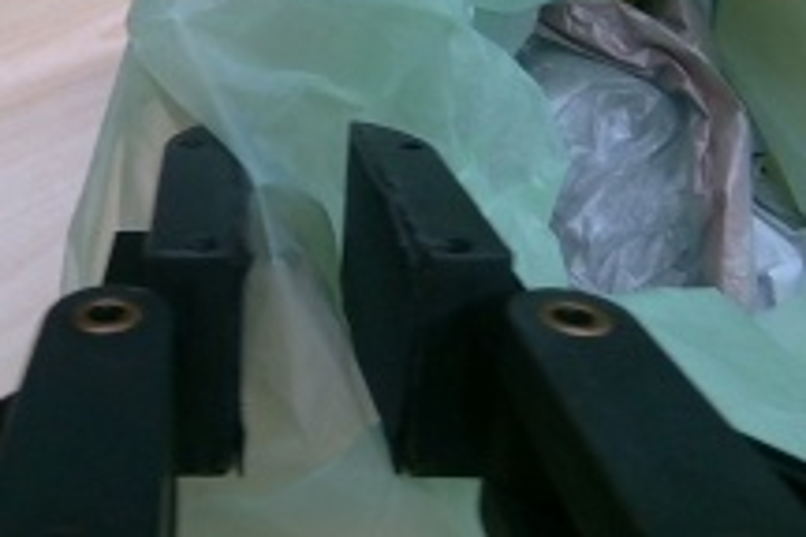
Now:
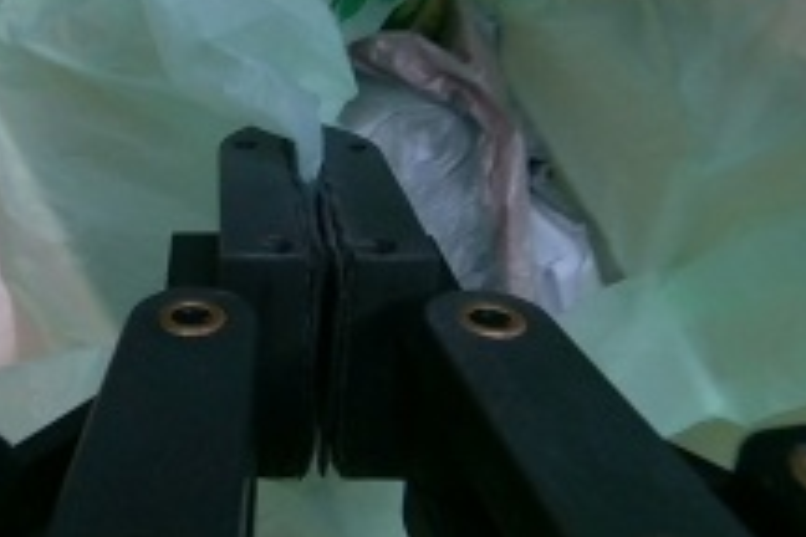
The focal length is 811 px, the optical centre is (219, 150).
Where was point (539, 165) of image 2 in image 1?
[755, 156]
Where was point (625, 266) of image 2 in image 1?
out of view
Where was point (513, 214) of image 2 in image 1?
[732, 203]
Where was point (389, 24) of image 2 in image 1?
out of view
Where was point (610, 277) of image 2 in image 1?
out of view
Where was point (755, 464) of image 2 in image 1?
on the gripper
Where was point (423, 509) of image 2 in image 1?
on the gripper
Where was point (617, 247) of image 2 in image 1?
out of view
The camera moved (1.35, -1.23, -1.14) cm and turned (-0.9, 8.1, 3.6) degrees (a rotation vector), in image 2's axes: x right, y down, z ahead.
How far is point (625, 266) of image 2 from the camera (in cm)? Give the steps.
Match in image 1: out of view, so can't triangulate
Estimated depth ≈ 20.9 cm
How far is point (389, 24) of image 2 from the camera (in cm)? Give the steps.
Match in image 1: out of view, so can't triangulate
Estimated depth ≈ 20.4 cm
